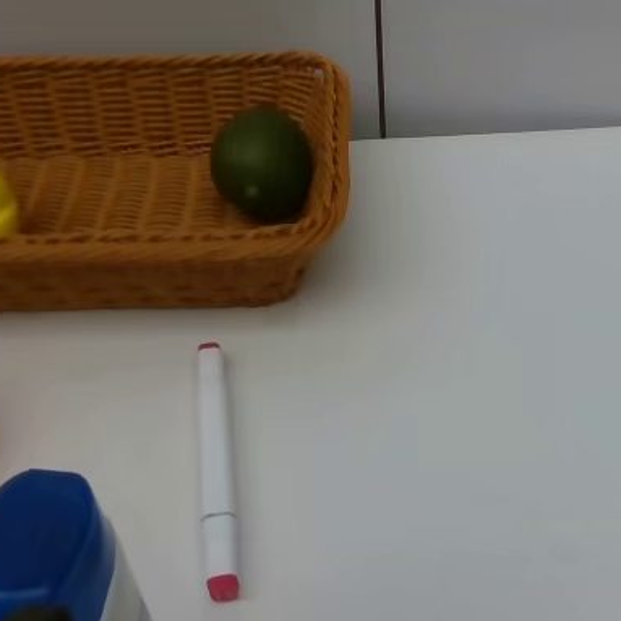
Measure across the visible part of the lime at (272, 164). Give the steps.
Physical size ≈ 5.7 cm
Endpoints: (211, 164), (313, 164)
Size in the image = 313 - 211 = 102 px
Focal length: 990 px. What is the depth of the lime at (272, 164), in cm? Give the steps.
Distance from the camera = focal length × physical size / size in the image = 990 × 5.7 / 102 = 55.3 cm
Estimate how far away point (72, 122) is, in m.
0.621
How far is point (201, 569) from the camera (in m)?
0.429
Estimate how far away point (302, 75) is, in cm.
61.3
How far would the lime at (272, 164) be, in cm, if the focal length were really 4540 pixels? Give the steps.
Distance from the camera = focal length × physical size / size in the image = 4540 × 5.7 / 102 = 253.7 cm
